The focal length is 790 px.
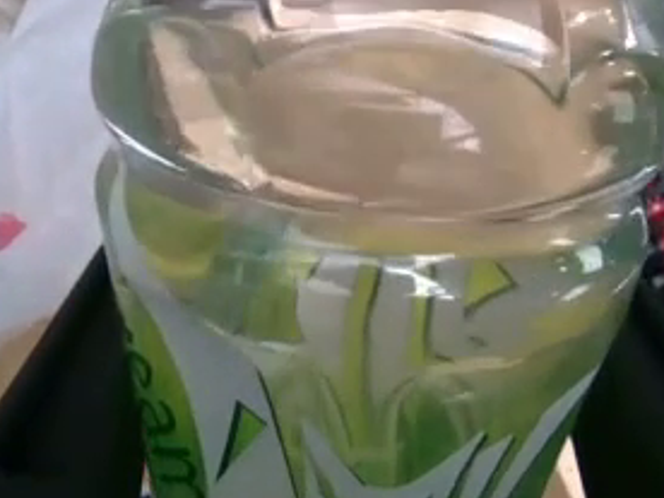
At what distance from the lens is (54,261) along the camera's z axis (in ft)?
0.880

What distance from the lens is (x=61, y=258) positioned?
0.270 metres

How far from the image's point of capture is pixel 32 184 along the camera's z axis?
0.301 m

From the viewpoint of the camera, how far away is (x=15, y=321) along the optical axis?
0.245 m

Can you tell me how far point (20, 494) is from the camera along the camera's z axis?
73mm

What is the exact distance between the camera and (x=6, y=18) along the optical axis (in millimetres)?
347

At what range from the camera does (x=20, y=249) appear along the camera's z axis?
27.2cm

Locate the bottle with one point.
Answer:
[374,196]
